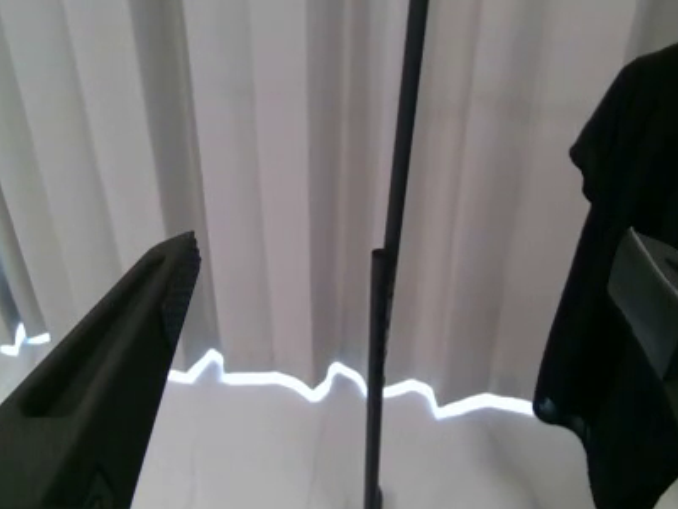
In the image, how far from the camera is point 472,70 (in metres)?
1.06

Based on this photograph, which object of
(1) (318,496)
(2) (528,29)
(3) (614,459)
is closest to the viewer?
(3) (614,459)

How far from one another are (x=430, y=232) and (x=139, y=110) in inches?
26.45

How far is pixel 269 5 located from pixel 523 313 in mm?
908

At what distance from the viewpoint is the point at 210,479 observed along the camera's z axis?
4.164ft

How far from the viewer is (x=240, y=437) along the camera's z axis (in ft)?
4.48

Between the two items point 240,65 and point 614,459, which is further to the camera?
point 240,65

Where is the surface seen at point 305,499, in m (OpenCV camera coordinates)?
(-0.076, 0.554, 1.230)

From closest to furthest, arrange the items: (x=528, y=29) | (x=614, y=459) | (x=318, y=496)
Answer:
1. (x=614, y=459)
2. (x=528, y=29)
3. (x=318, y=496)

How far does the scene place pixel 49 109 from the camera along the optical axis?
115.5 cm

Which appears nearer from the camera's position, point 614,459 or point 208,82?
point 614,459

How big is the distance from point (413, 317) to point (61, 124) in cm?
90.2

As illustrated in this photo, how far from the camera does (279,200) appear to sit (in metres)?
1.22

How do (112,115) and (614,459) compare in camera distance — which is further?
(112,115)

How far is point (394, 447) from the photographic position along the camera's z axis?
134.0cm

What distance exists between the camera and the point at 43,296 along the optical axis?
57.13 inches

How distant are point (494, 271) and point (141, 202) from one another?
82.9 cm

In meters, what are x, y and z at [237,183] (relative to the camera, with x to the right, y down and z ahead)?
(-0.222, -0.155, 1.215)

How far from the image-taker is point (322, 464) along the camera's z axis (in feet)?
4.27

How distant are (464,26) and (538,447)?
1.01 metres

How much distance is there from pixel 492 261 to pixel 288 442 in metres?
0.67

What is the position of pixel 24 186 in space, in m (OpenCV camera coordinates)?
(-0.723, -0.156, 1.286)

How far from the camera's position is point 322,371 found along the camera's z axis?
1.47m
